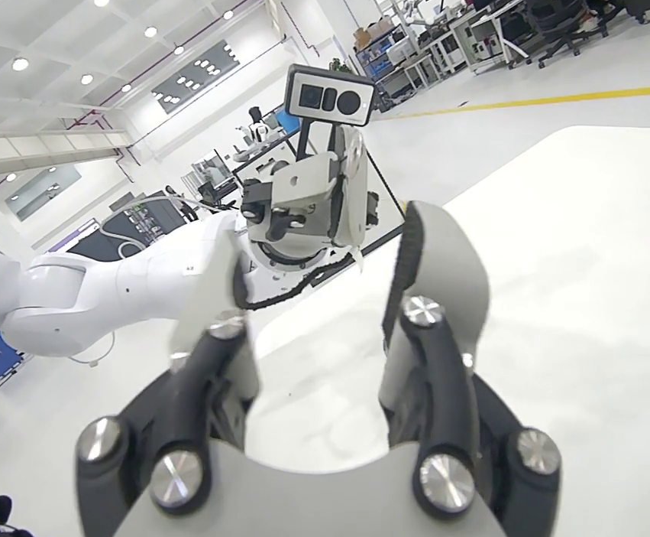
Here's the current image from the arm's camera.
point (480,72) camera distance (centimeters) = 452.6
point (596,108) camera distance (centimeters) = 218.1
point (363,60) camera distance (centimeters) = 501.4
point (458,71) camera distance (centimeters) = 515.0
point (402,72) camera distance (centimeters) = 527.3
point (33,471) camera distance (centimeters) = 249.5
